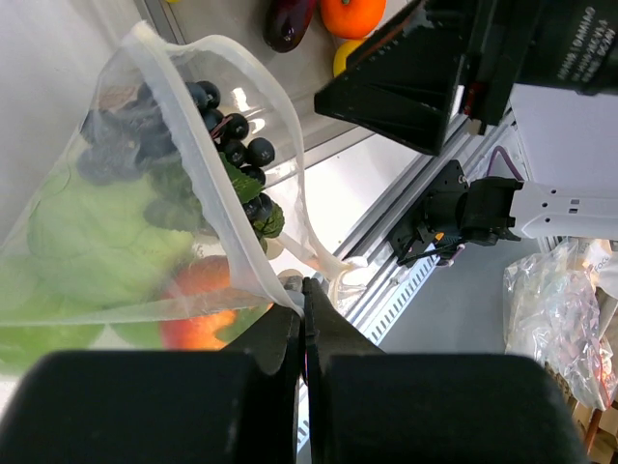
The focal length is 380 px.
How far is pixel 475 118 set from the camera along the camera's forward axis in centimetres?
19.2

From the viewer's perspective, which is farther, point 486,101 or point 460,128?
point 460,128

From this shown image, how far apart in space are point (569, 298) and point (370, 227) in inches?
20.38

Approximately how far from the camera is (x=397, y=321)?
1.895 feet

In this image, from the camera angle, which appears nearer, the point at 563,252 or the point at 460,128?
the point at 460,128

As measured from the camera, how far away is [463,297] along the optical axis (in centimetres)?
67.4

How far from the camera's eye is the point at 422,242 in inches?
22.92

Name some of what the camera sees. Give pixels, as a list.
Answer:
- zipper strip [166, 81]

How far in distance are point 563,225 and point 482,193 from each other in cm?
10.4

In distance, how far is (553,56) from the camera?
0.549 ft

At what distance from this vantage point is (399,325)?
581 millimetres

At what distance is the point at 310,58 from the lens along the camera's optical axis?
17.81 inches

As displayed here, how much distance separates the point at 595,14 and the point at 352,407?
197 mm

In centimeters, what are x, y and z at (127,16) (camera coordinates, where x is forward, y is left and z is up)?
(34.0, 16.7, 19.9)

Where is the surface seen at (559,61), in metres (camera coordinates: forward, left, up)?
(0.167, -0.112, 0.078)

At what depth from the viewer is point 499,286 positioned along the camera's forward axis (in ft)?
2.441

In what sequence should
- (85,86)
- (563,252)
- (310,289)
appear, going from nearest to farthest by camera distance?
(310,289)
(85,86)
(563,252)

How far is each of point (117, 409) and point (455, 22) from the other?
185 millimetres
